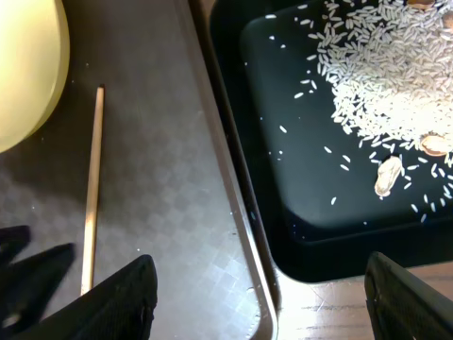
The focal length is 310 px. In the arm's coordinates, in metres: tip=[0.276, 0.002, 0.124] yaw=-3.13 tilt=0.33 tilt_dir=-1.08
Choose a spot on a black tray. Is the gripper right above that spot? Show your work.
Black tray: pixel (324, 241)
Where the gripper would land: (284, 192)
Offset right in the image ≈ 0.031 m
Offset up in the image ≈ -0.035 m
Image right, in the arm's axes = (cos(yaw), sin(yaw)) = (cos(-3.13), sin(-3.13)) = (-1.000, -0.012)
Image up, in the arm's axes = (-sin(yaw), cos(yaw)) = (0.012, -1.000)
Move = offset right × image right + offset up × image up = 0.031 × (-1.000, -0.012) + (-0.035) × (0.012, -1.000) = (-0.031, 0.035) m
Target = tip + move = (0.276, 0.002) + (-0.031, 0.035) = (0.245, 0.037) m
Length of the move = √((-0.031)² + 0.035²) = 0.047 m
Lined up (within 0.02 m)? 0.047 ≥ 0.02, so no
